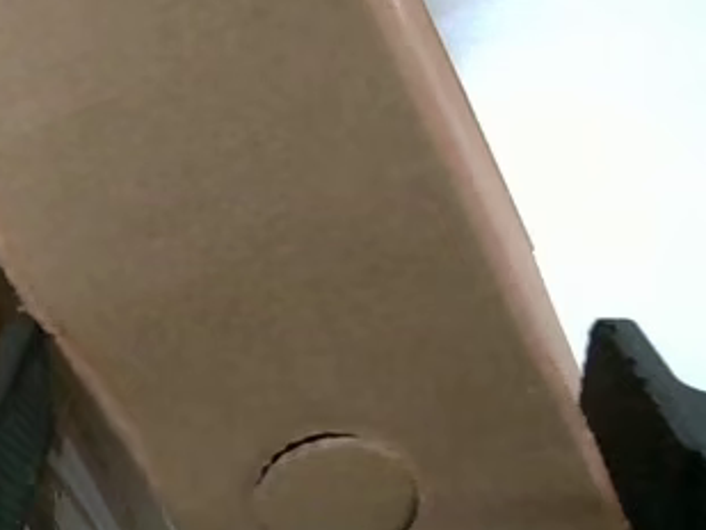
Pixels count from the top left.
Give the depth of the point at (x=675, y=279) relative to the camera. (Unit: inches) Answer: 14.0in, roughly.
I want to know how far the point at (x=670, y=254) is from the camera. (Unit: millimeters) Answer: Somewhere near 351mm.
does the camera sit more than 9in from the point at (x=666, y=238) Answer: yes
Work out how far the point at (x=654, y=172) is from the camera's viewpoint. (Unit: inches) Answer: Somewhere near 13.2in.
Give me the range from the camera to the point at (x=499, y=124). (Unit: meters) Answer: About 0.320m from the camera.
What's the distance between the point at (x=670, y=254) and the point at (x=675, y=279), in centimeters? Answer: Just about 1.0cm.
